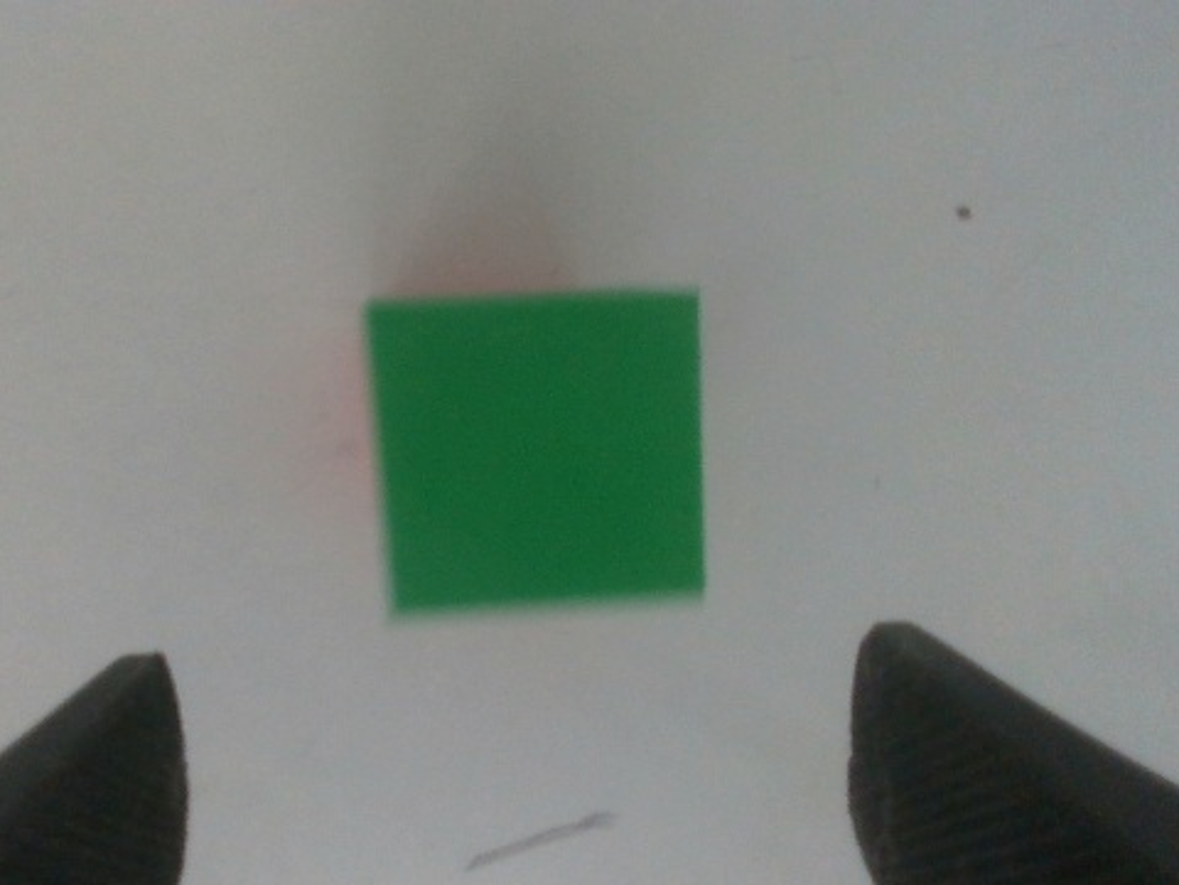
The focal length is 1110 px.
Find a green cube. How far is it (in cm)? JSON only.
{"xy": [536, 389], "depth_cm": 16.0}
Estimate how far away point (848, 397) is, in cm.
26.1
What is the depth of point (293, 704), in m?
0.255
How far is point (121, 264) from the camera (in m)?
0.240
